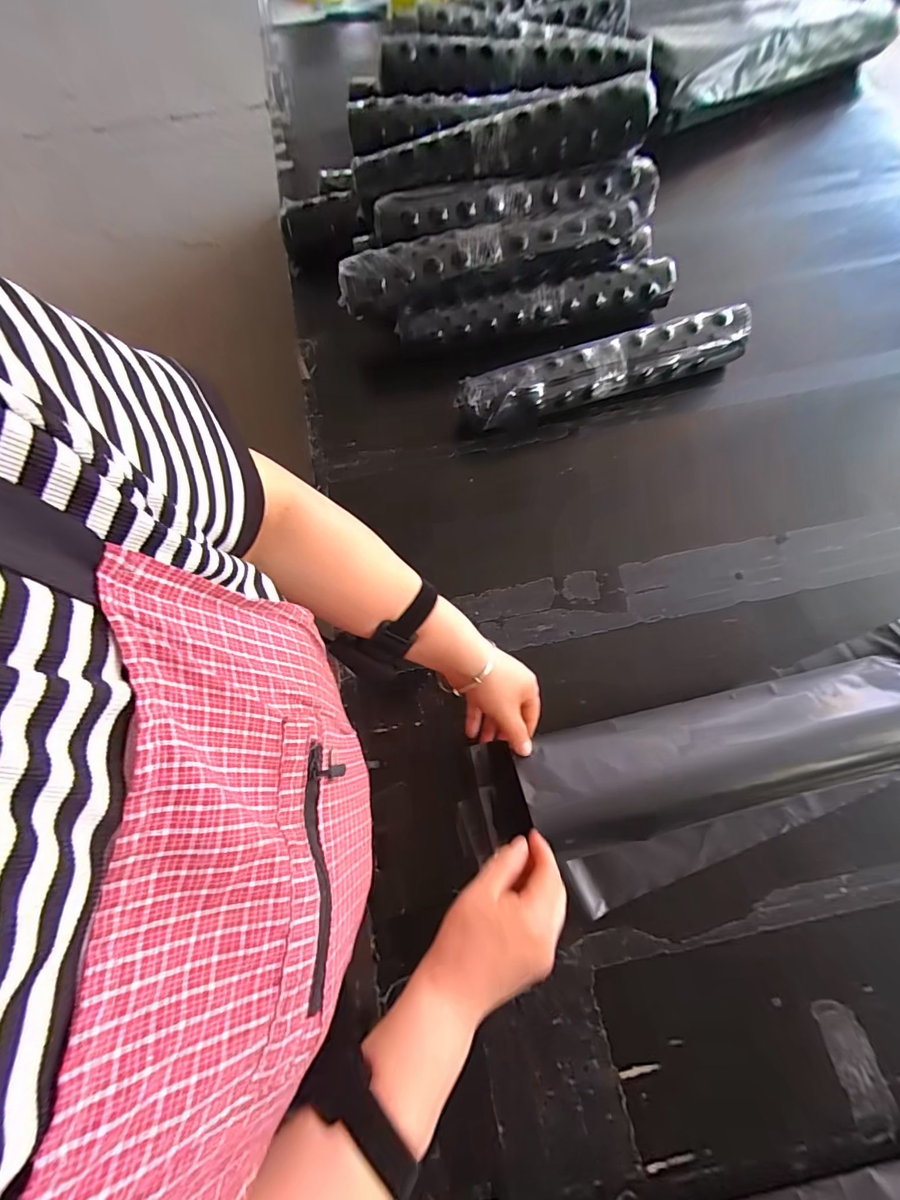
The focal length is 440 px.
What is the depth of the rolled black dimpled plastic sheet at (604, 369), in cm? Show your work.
Edge pixels: (457, 413), (751, 328)
True span ≈ 42.9 cm
Span in pixels = √((751 − 457)² + (413 − 328)²) = 306 px
Distance from the camera = focal length × true span / span in pixels = 440 × 42.9 / 306 = 61.7 cm
